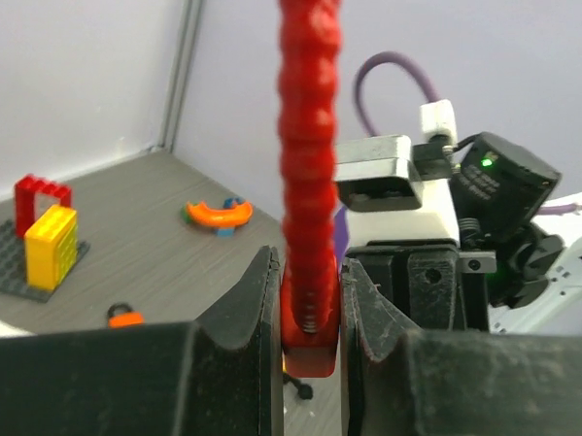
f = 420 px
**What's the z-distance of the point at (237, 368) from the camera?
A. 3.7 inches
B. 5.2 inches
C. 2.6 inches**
C. 2.6 inches

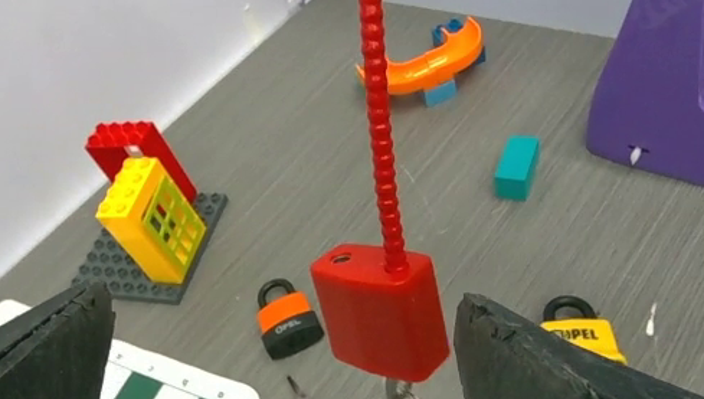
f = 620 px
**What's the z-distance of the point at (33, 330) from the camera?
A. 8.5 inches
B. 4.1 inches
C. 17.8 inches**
B. 4.1 inches

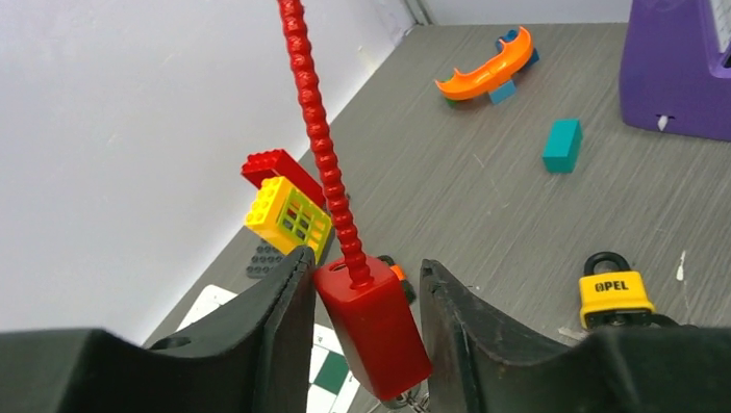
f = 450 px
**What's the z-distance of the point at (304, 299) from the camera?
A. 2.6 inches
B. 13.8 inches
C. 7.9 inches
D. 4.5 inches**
D. 4.5 inches

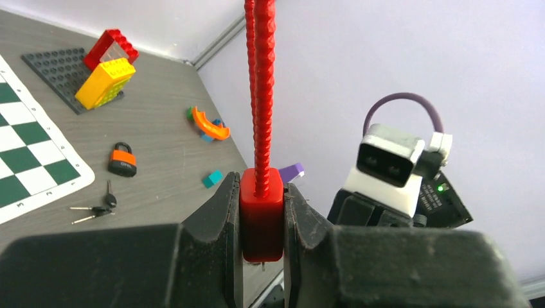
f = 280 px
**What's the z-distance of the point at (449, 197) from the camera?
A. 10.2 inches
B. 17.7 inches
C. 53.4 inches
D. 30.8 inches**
A. 10.2 inches

